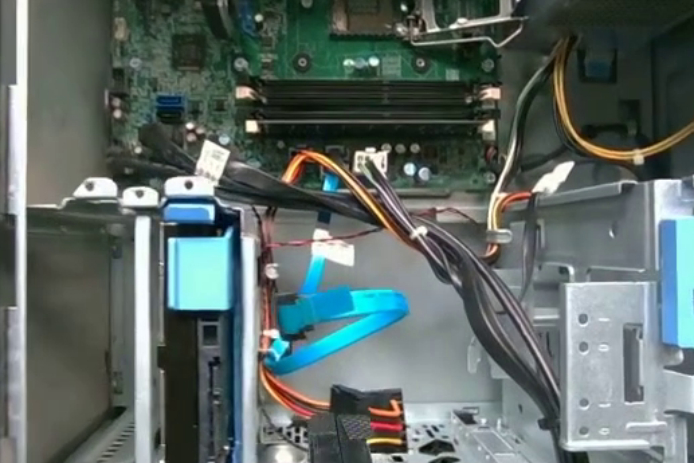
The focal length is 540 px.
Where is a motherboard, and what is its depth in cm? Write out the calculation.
Location: (262, 20)
Endpoints: (112, 44), (495, 50)
Span in pixels = √((495 - 112)² + (50 - 44)²) = 383 px
Real span ≈ 24.2 cm
Depth = focal length · real span / span in pixels = 540 · 24.2 / 383 = 34.1 cm
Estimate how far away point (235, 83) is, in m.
0.335
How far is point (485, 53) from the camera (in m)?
0.337
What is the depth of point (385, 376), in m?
0.352
